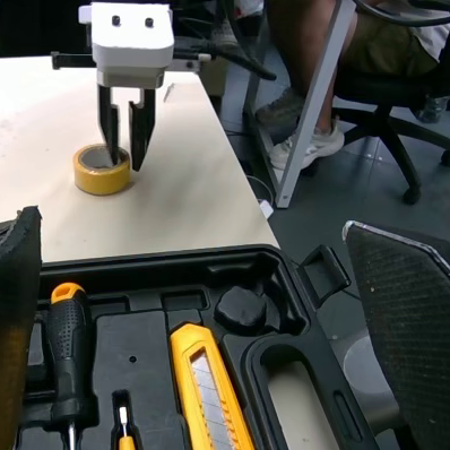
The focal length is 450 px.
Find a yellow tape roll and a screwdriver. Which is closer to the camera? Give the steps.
Yellow tape roll: at (95, 178), depth: about 37.2 cm
Screwdriver: at (70, 334), depth: about 24.8 cm
Compare the depths: 24.8 < 37.2
Closer to the camera: screwdriver
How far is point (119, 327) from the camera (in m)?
0.258
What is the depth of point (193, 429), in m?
0.215
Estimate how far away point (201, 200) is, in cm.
37.6
